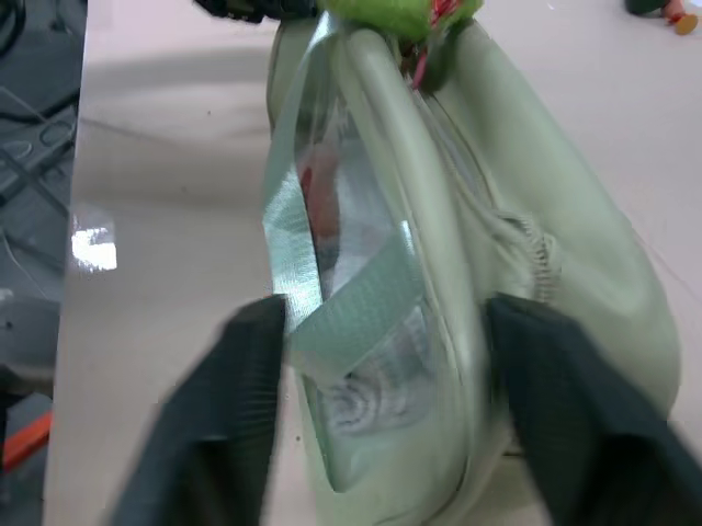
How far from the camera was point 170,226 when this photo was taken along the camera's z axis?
0.300 m

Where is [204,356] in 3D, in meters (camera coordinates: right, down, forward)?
(-0.025, 0.017, 0.076)

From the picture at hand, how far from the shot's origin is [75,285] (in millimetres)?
267

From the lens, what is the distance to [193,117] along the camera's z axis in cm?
37.8

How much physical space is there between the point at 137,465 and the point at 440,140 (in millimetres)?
114

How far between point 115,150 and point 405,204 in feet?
1.063

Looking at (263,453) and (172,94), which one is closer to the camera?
(263,453)

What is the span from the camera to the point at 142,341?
0.246 m

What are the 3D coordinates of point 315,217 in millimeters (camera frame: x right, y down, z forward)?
(-15, -21, 210)

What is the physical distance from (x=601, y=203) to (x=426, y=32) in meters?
0.084

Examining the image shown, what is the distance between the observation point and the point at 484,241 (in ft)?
0.367

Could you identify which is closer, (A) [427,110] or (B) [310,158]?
(A) [427,110]

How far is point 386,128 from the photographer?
4.89 inches

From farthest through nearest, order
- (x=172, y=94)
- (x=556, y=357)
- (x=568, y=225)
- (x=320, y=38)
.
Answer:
(x=172, y=94) → (x=320, y=38) → (x=568, y=225) → (x=556, y=357)

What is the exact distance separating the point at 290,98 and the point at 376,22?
0.074 meters

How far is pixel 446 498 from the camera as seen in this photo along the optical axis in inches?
3.50

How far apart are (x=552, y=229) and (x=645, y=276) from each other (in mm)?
25

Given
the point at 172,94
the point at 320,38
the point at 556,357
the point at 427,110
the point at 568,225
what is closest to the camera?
the point at 556,357

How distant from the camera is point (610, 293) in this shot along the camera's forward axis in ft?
0.339

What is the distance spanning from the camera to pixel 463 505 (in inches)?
3.51

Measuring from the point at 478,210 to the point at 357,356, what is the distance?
0.193 feet

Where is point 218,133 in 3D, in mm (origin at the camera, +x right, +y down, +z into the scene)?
(-107, -109, 366)

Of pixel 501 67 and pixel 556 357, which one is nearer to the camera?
pixel 556 357
